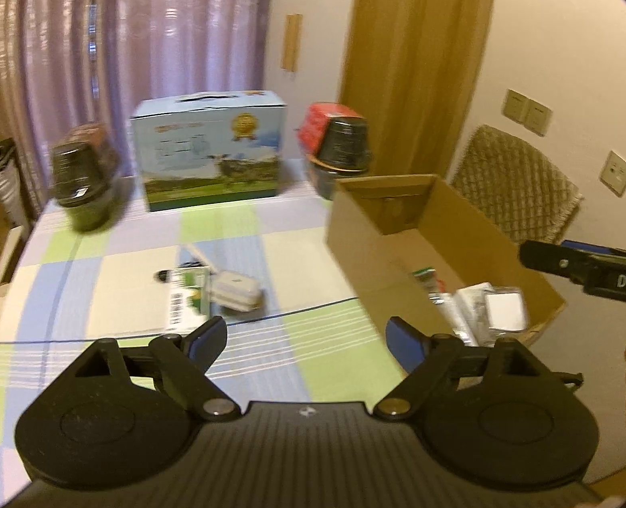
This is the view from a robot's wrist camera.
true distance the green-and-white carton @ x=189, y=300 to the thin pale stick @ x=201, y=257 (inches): 4
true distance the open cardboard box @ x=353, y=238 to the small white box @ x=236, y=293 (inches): 7
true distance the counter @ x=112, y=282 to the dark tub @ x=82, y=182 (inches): 7
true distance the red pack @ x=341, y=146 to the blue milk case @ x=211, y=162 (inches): 10
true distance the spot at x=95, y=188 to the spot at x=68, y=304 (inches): 8
